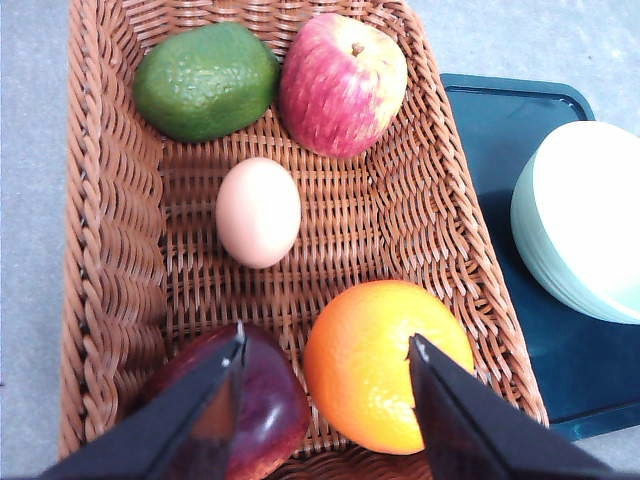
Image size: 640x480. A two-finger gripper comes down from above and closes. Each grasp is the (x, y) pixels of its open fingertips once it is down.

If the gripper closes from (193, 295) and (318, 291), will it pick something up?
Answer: No

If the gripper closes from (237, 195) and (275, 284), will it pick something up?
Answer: No

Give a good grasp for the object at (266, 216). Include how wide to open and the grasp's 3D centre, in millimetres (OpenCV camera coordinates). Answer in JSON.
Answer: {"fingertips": [[192, 223], [311, 224]], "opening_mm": 65, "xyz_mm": [-43, -8, 249]}

